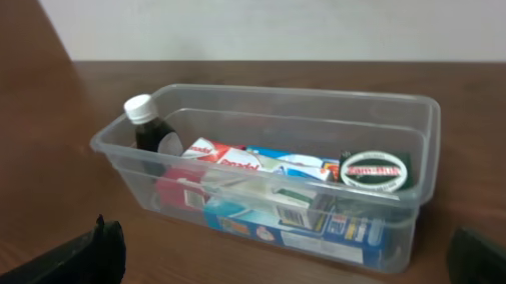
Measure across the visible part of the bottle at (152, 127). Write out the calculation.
Physical size ≈ 3.5 cm
Edge pixels: (136, 139), (163, 121)
Apparent size = √((163 - 136)² + (139 - 121)²) = 32 px
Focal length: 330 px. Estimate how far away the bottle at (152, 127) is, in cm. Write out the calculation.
Distance from the camera = focal length × physical size / apparent size = 330 × 3.5 / 32 = 36.1 cm
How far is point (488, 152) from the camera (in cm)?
35.8
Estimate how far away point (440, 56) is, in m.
0.55
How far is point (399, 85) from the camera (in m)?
0.51
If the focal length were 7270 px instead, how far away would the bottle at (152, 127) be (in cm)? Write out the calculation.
Distance from the camera = focal length × physical size / apparent size = 7270 × 3.5 / 32 = 795.2 cm
